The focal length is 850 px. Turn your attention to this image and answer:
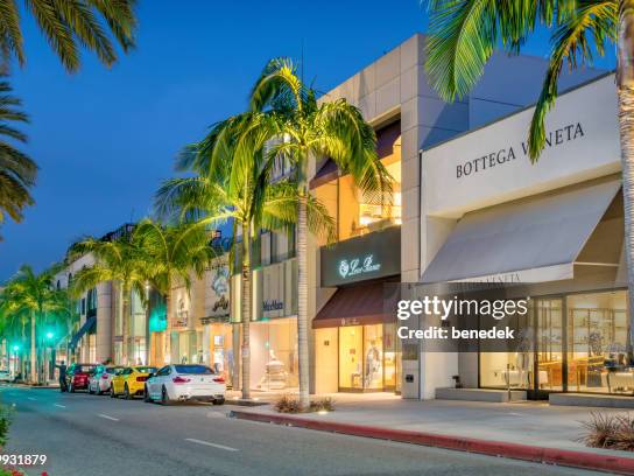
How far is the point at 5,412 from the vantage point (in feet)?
39.1

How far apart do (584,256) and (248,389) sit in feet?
43.2

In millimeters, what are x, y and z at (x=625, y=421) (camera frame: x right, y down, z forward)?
(4720, 2811, 13003)

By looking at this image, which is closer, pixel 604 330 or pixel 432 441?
pixel 432 441

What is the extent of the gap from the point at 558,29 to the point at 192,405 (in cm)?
2008

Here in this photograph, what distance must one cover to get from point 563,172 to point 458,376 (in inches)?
316

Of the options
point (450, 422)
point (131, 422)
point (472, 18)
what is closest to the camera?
point (472, 18)

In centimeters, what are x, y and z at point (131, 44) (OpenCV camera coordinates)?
(-333, -346, 1525)

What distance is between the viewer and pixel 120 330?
67.6 metres

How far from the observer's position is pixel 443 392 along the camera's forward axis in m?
25.3

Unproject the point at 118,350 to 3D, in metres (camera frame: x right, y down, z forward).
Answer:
(-16.25, 9.20, 69.54)

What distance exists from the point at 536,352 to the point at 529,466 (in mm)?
11388

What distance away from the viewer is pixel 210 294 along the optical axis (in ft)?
150

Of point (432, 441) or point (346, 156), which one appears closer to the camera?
point (432, 441)

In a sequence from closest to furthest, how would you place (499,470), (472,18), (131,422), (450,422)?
(499,470)
(472,18)
(450,422)
(131,422)

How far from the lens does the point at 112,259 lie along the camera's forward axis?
4753 centimetres

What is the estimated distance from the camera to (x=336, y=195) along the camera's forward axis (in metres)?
32.5

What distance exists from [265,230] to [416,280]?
1447 centimetres

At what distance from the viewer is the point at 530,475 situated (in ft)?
36.4

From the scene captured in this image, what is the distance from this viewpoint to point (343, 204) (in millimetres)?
32154

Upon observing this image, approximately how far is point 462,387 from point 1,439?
16.6 metres

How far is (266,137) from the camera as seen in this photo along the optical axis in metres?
22.6

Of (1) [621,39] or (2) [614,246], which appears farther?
(2) [614,246]
